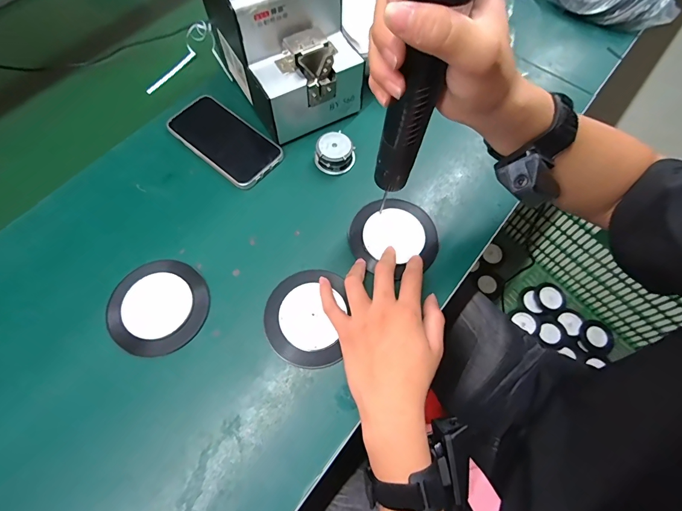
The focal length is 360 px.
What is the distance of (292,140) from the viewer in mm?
469

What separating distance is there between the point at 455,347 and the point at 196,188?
0.403m

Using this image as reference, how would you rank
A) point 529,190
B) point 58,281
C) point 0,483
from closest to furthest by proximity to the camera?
point 529,190 < point 0,483 < point 58,281

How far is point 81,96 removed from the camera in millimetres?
610

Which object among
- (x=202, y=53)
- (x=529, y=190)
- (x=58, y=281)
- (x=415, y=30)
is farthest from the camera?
(x=202, y=53)

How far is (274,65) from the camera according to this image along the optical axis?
413 mm

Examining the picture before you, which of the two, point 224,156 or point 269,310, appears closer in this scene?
point 269,310

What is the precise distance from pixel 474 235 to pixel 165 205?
0.368 metres

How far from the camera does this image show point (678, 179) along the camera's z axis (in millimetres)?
307

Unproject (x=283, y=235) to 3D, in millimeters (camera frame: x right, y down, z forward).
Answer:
(-66, -23, 420)

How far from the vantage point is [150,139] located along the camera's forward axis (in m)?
0.467

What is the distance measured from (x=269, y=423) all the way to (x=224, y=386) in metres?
0.057

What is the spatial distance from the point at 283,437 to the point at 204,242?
0.222 metres

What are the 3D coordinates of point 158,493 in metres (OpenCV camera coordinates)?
(-0.158, 0.206, 0.316)

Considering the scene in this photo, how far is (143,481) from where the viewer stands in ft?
1.046

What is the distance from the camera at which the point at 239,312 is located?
38.1cm

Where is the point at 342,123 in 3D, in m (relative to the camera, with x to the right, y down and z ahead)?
(0.002, -0.168, 0.466)

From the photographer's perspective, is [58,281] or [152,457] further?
[58,281]

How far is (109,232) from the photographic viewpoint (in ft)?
1.391

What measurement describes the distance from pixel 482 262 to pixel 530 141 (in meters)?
0.962

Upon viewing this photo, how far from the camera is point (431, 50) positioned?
20.3cm

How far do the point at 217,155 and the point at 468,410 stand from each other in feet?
1.529
